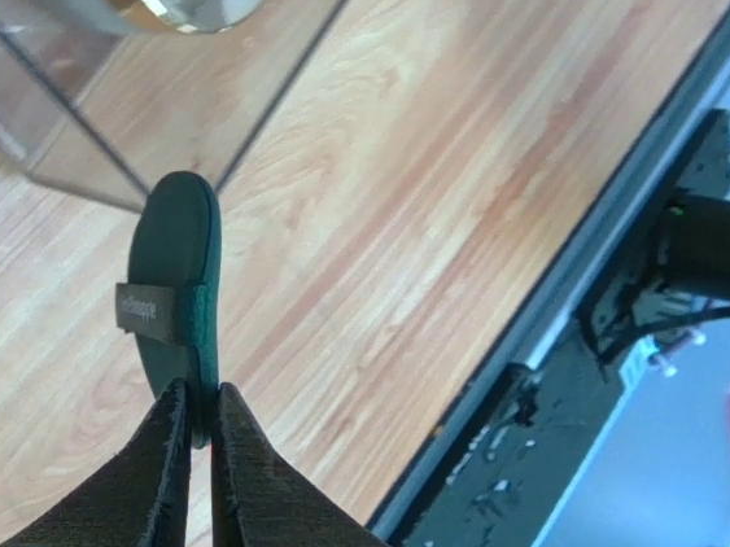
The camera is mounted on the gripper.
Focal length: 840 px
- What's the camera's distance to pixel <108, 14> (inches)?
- 8.0 inches.
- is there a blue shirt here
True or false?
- False.
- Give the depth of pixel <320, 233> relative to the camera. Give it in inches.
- 13.4 inches.
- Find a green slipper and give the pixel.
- <178, 278>
